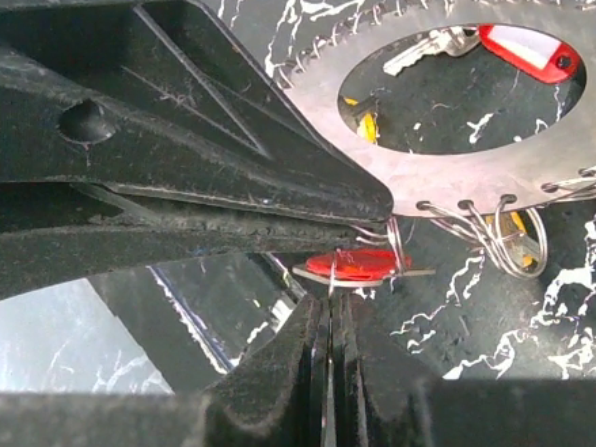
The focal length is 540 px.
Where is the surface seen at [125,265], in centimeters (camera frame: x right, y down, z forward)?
(-3.9, 1.0, 12.4)

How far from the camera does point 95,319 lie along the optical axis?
436mm

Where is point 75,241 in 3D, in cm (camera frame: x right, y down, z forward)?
(-4.5, 0.4, 11.3)

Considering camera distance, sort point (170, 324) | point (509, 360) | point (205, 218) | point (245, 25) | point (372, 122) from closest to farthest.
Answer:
1. point (205, 218)
2. point (509, 360)
3. point (372, 122)
4. point (245, 25)
5. point (170, 324)

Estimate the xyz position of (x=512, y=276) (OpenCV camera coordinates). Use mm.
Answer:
(99, 24, 237)

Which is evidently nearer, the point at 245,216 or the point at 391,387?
the point at 391,387

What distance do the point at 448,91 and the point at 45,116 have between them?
204 millimetres

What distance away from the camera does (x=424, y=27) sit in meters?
0.233

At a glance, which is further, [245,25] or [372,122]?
[245,25]

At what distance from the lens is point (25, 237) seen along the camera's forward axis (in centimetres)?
10.6

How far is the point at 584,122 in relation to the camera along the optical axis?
16.5 centimetres

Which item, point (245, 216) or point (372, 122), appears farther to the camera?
point (372, 122)

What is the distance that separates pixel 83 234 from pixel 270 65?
0.747 ft

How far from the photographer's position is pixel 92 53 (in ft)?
0.397

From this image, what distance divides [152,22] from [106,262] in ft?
0.184

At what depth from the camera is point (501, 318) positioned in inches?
9.50

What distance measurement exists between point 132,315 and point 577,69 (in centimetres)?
33.3

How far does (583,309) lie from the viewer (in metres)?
0.220

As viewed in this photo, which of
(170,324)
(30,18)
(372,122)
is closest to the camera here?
(30,18)

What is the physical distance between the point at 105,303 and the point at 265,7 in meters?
0.252

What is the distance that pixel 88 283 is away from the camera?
43.8 cm

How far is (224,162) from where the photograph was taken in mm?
114

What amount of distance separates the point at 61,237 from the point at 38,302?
0.424 m
